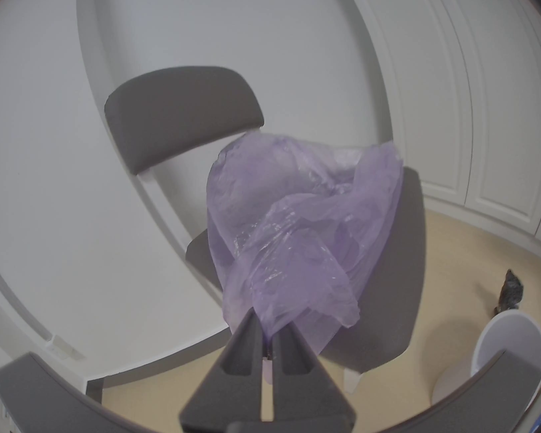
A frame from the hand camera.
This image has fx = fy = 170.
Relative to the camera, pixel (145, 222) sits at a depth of 32.9 centimetres.
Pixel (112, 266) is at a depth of 31.5 centimetres.
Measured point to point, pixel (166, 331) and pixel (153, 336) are 5.4 centimetres apart.
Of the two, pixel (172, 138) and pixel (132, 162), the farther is pixel (172, 138).
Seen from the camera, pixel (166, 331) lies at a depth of 41.8 centimetres.
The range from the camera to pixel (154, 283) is 37.2 centimetres.
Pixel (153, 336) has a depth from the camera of 40.3 centimetres.
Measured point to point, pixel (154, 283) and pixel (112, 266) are 11.4 centimetres apart.
